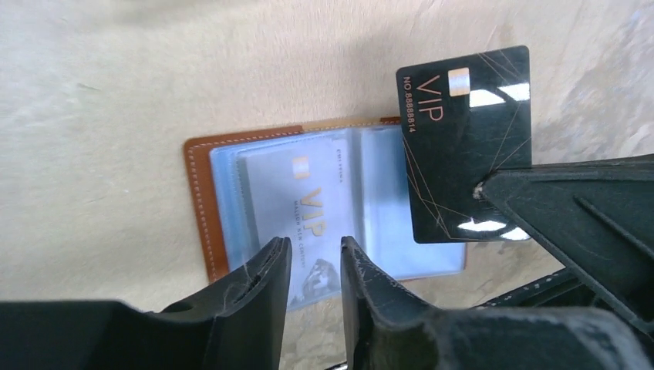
> How far ahead of the fingertips, along the approach axis, is the grey card located at (297, 204)?
a: 53 millimeters
b: 28 millimeters
b: 28 millimeters
> How far ahead of the fingertips, along the approach axis, is the brown card holder located at (202, 193)?
a: 10 millimeters
b: 22 millimeters
b: 22 millimeters
> How far ahead of the fingertips, along the approach axis, is the black card located at (465, 142)?
a: 15 millimeters
b: 31 millimeters
b: 31 millimeters
> What's the left-right separation from the fingertips to the brown card holder located at (202, 193)?
a: 53 millimeters left
b: 53 millimeters right
a: 53 millimeters left
> Estimate how far the black card located at (465, 142) sits to the left or right of the gripper tips.
a: 67 millimeters left
b: 67 millimeters right
b: 67 millimeters right
> Exercise: find the lateral displacement from the fingertips to the grey card located at (297, 204). [millimetres] A rough figure will do.
10 millimeters left
